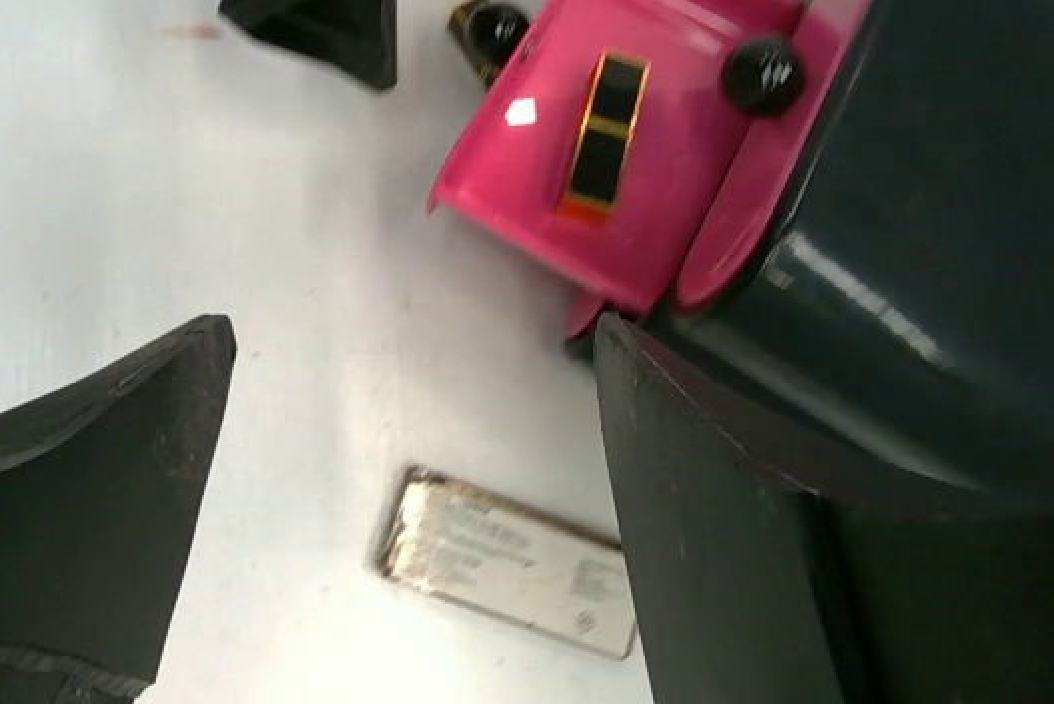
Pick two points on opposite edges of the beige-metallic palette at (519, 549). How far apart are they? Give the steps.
True size ≈ 5.2 cm
Edge pixels: (497, 616), (534, 508)
Size in pixels = √((534 - 497)² + (616 - 508)²) = 114 px
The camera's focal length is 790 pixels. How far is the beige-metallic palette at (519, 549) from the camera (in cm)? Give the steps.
Distance from the camera = focal length × true size / size in pixels = 790 × 5.2 / 114 = 36.0 cm
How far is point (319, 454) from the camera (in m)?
0.376
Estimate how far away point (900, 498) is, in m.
0.068
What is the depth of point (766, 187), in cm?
26.9
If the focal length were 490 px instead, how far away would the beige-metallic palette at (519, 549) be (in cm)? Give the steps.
Distance from the camera = focal length × true size / size in pixels = 490 × 5.2 / 114 = 22.4 cm
